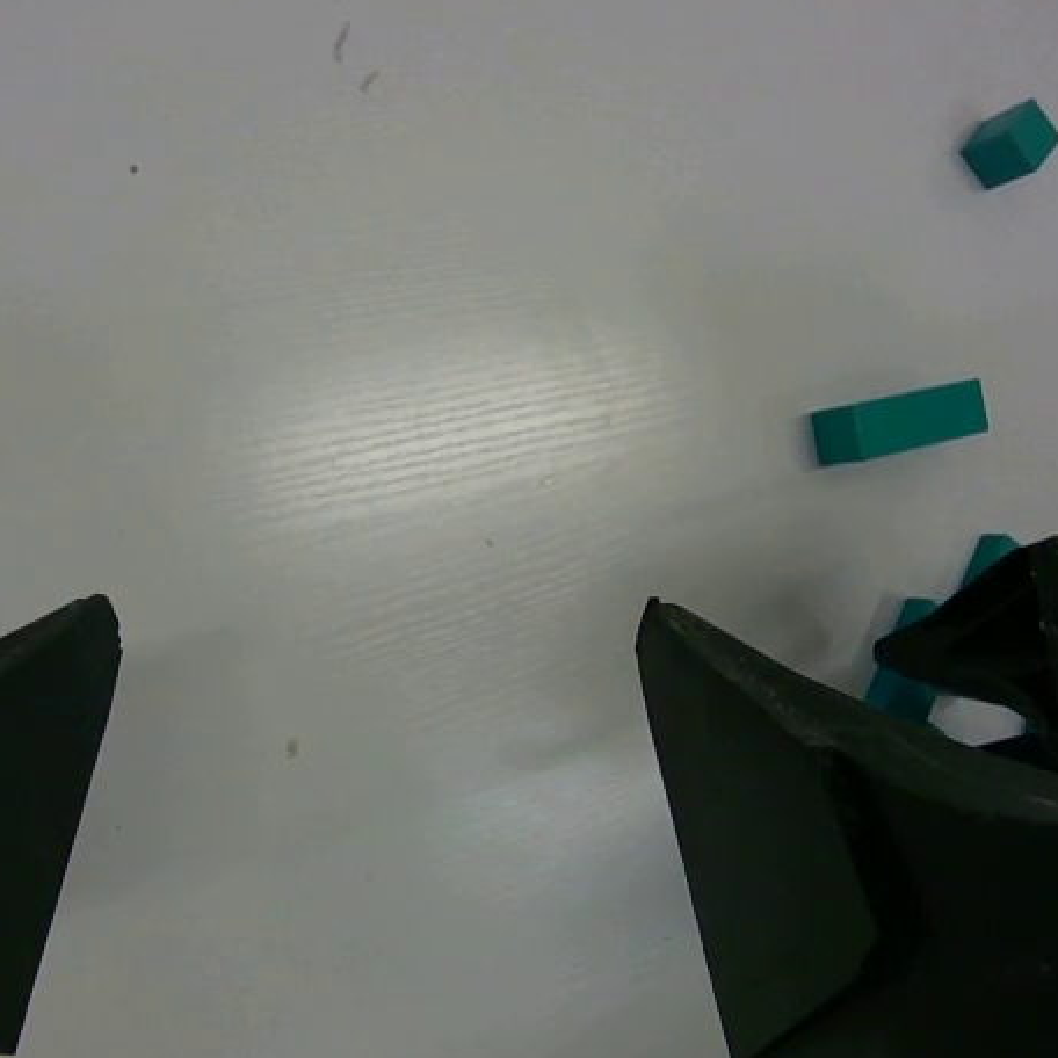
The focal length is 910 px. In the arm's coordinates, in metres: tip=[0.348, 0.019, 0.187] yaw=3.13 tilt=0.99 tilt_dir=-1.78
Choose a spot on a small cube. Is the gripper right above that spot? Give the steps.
Small cube: at (1012, 142)
Spot straight below the gripper: (252, 608)
Offset right in the picture ≈ 0.345 m
Offset up in the picture ≈ 0.209 m
Picture right, in the arm's axes = (cos(yaw), sin(yaw)) = (cos(3.13), sin(3.13)) = (-1.000, 0.012)
Picture up, in the arm's axes = (-sin(yaw), cos(yaw)) = (-0.012, -1.000)
Move = offset right × picture right + offset up × picture up = 0.345 × (-1.000, 0.012) + 0.209 × (-0.012, -1.000) = (-0.348, -0.205) m
Target = tip + move = (0.348, 0.019) + (-0.348, -0.205) = (0.000, -0.186) m
Distance to move = √((-0.348)² + (-0.205)²) = 0.404 m
Lined up (within 0.02 m)? 0.404 ≥ 0.02, so no
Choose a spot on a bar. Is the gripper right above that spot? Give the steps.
Bar: at (899, 418)
Spot straight below the gripper: (252, 608)
Offset right in the picture ≈ 0.273 m
Offset up in the picture ≈ 0.077 m
Picture right, in the arm's axes = (cos(yaw), sin(yaw)) = (cos(3.13), sin(3.13)) = (-1.000, 0.012)
Picture up, in the arm's axes = (-sin(yaw), cos(yaw)) = (-0.012, -1.000)
Move = offset right × picture right + offset up × picture up = 0.273 × (-1.000, 0.012) + 0.077 × (-0.012, -1.000) = (-0.274, -0.074) m
Target = tip + move = (0.348, 0.019) + (-0.274, -0.074) = (0.074, -0.055) m
Distance to move = √((-0.274)² + (-0.074)²) = 0.284 m
Lined up (within 0.02 m)? 0.284 ≥ 0.02, so no
